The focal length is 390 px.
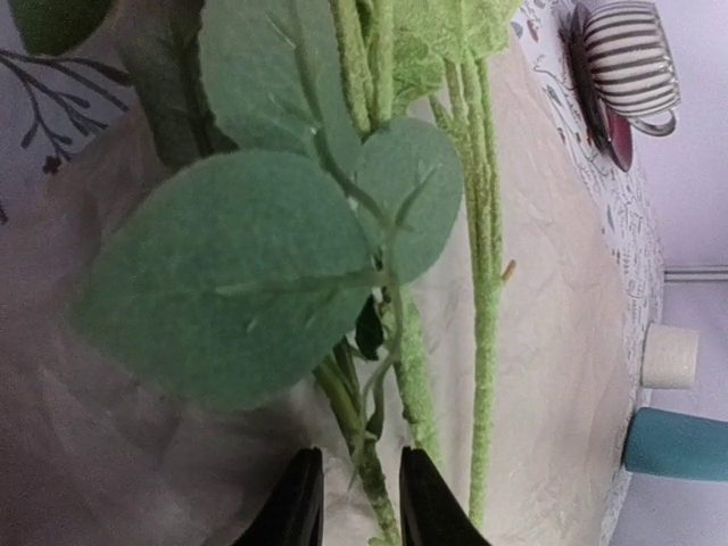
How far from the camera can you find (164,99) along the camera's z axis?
6.6 centimetres

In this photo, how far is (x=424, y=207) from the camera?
79 millimetres

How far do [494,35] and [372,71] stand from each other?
73 mm

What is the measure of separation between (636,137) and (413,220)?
0.55m

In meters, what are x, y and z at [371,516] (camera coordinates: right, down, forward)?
(0.003, 0.080, 0.107)

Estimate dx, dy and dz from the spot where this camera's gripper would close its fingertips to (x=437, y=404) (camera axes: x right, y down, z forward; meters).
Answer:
(0.026, -0.005, 0.033)

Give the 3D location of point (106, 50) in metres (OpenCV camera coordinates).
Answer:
(-0.054, -0.046, 0.061)

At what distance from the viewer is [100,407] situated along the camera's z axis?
0.06 m

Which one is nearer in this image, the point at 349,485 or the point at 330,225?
the point at 330,225

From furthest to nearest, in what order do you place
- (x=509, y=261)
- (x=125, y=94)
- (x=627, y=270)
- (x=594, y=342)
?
(x=627, y=270) → (x=594, y=342) → (x=509, y=261) → (x=125, y=94)

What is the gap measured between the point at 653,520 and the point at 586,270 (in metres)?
0.70

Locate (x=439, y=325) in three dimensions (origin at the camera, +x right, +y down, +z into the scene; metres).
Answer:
(0.026, 0.019, 0.127)

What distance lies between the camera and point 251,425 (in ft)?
0.27

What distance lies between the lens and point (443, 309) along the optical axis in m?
0.13

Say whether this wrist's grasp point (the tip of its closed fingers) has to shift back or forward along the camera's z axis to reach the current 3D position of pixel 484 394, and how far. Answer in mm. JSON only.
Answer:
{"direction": "forward", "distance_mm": 43}

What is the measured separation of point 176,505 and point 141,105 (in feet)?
0.29

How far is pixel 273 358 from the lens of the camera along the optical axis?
0.05m

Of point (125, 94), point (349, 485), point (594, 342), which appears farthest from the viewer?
point (594, 342)

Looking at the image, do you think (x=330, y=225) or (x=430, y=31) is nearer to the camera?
(x=330, y=225)

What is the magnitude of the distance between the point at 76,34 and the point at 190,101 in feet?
0.11

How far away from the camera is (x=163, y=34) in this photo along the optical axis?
64mm

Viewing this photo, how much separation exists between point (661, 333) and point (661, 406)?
1.031ft

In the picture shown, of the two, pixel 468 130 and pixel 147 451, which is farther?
pixel 468 130

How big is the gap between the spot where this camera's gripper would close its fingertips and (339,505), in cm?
2.0

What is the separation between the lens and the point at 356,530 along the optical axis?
0.10 m

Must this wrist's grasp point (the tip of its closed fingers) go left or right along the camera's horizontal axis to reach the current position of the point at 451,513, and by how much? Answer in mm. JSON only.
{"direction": "right", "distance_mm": 17}

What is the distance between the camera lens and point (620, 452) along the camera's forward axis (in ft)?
1.34
